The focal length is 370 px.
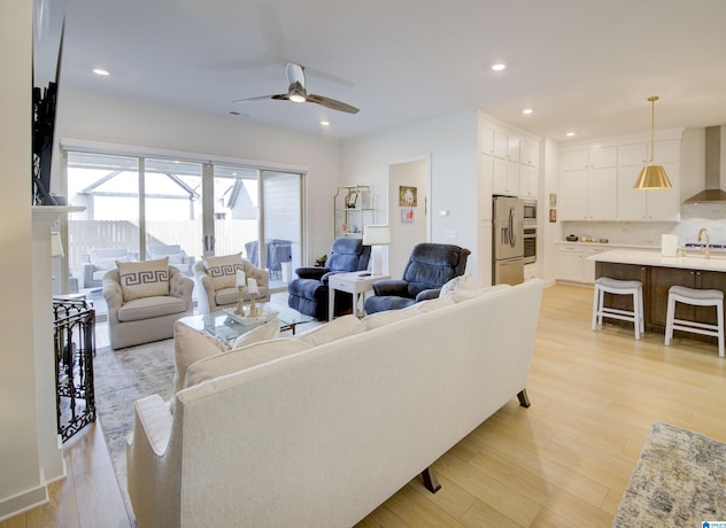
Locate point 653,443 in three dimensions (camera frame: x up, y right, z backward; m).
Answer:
(-1.07, 1.72, -2.18)

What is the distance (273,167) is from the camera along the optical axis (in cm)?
618

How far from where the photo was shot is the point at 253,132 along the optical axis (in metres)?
5.94

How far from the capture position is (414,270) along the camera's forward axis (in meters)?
4.69

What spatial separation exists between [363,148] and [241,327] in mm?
4520

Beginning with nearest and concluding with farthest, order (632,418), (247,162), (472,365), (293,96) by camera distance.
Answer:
1. (472,365)
2. (632,418)
3. (293,96)
4. (247,162)

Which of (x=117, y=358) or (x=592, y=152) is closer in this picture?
(x=117, y=358)

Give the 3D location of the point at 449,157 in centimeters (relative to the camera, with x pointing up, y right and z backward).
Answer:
(157, 128, -545)

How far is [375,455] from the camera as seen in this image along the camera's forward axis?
1482 millimetres

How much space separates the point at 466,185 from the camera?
17.4 feet

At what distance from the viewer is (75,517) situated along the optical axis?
5.46ft

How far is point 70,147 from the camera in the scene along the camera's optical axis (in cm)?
434

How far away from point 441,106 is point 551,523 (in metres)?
4.70

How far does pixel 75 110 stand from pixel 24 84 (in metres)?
3.63

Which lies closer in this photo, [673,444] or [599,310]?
[673,444]

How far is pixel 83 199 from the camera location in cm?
466

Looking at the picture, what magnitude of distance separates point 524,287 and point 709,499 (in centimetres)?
130

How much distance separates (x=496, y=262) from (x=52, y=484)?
17.5 ft

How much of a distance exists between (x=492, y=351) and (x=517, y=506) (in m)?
0.75

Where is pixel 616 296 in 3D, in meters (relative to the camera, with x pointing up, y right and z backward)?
(-0.41, 3.14, -4.56)

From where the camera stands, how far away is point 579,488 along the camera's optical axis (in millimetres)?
1837

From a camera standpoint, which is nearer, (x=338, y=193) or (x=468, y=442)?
(x=468, y=442)

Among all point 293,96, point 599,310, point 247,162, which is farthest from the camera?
point 247,162
